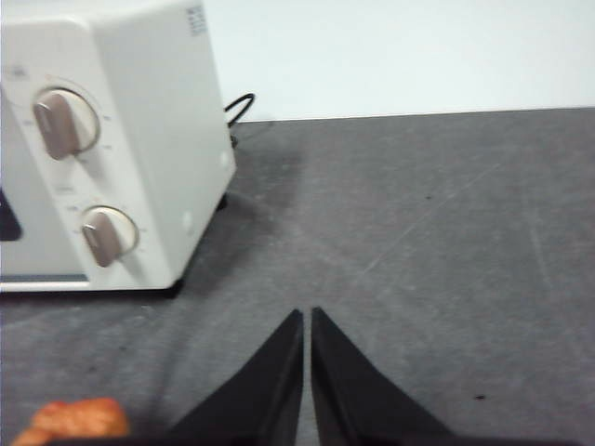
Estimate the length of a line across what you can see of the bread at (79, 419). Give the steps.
Real size ≈ 4.8 cm
Opposite edges: (28, 425), (126, 415)
Size in the image = √((126 − 28)² + (425 − 415)²) = 99 px
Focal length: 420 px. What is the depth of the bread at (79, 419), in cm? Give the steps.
Depth = focal length × real size ÷ size in the image = 420 × 4.8 ÷ 99 = 20.4 cm
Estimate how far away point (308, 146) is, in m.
0.605
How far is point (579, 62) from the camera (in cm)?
61.8
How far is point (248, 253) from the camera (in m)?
0.383
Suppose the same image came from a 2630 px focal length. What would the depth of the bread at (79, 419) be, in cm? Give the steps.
Depth = focal length × real size ÷ size in the image = 2630 × 4.8 ÷ 99 = 127.5 cm
